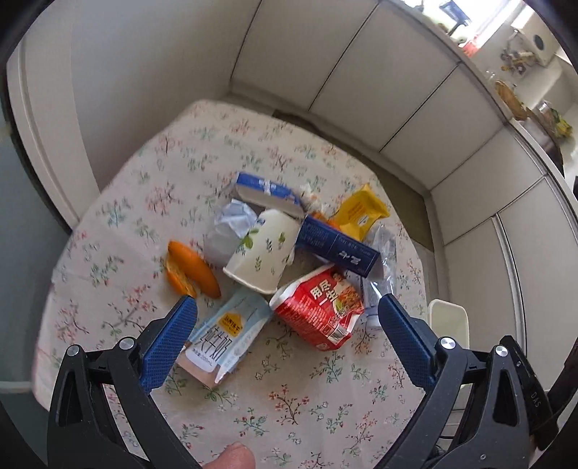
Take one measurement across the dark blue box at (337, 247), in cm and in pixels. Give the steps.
True size ≈ 3.9 cm
Opposite edges: (331, 262), (344, 234)
Apparent size = √((344 - 331)² + (262 - 234)²) = 31 px
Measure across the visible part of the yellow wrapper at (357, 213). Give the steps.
True size ≈ 6.9 cm
Opposite edges: (344, 199), (371, 227)
Apparent size = √((371 - 344)² + (227 - 199)²) = 39 px
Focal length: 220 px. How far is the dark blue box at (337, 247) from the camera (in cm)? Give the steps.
Depth = focal length · true size / apparent size = 220 · 3.9 / 31 = 27.7 cm
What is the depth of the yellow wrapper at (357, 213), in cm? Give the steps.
Depth = focal length · true size / apparent size = 220 · 6.9 / 39 = 38.9 cm
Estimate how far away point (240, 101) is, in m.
0.906
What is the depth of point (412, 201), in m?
1.078
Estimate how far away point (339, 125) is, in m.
0.941
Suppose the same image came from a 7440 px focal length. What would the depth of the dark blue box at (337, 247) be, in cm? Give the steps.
Depth = focal length · true size / apparent size = 7440 · 3.9 / 31 = 936.0 cm
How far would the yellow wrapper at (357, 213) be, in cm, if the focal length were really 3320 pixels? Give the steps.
Depth = focal length · true size / apparent size = 3320 · 6.9 / 39 = 587.4 cm
